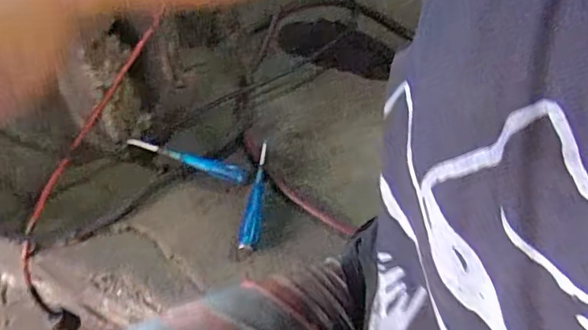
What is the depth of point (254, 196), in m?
0.753
